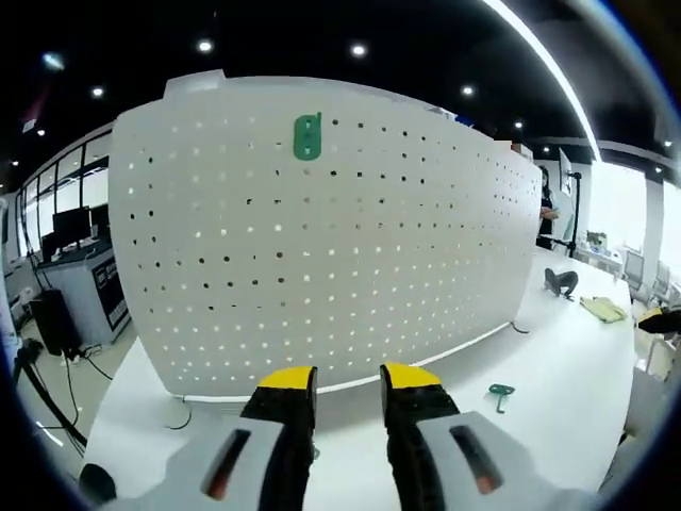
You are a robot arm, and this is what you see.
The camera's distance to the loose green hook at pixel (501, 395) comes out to 23.5 cm.
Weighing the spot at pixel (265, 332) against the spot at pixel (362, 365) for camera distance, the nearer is the spot at pixel (265, 332).
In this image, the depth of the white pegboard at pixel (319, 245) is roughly 21.6 cm.
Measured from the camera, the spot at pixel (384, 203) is 22.5 cm away.
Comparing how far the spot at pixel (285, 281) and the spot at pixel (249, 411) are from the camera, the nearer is the spot at pixel (249, 411).
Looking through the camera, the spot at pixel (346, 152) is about 19.7 cm away.
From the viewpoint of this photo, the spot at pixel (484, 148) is 24.9 cm away.
